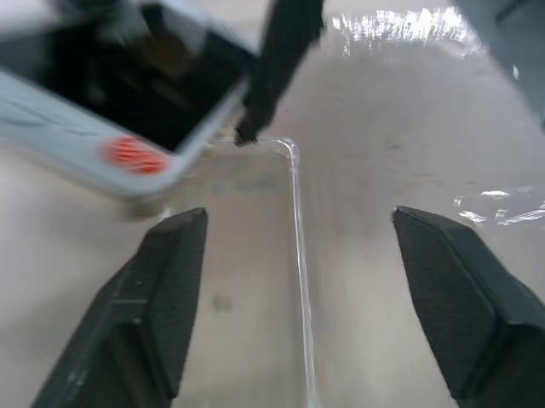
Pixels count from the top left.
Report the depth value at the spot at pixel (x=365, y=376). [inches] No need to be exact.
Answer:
4 inches
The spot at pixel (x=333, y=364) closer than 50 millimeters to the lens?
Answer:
Nope
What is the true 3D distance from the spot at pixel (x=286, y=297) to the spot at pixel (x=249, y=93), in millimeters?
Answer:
74 millimeters
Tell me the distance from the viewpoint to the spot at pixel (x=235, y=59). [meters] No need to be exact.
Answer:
0.13 meters
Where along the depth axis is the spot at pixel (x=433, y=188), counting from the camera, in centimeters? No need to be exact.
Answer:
16 centimeters
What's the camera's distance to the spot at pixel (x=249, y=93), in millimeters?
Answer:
103 millimeters
